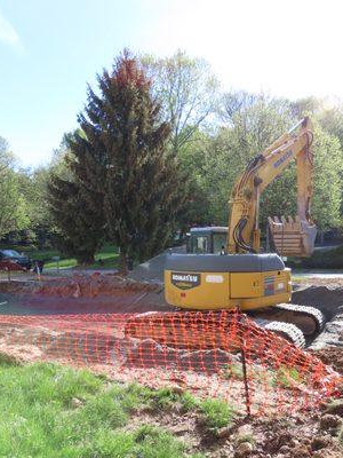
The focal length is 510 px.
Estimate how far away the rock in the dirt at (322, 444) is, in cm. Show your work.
Edges: (310, 445), (331, 440)
True size ≈ 19.1 cm
Apparent size = √((331 - 310)² + (445 - 440)²) = 22 px
Depth = focal length · true size / apparent size = 510 · 19.1 / 22 = 442.8 cm
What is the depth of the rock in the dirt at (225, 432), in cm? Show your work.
Edges: (217, 435), (235, 428)
True size ≈ 17.9 cm
Apparent size = √((235 - 217)² + (435 - 428)²) = 19 px
Depth = focal length · true size / apparent size = 510 · 17.9 / 19 = 480.5 cm
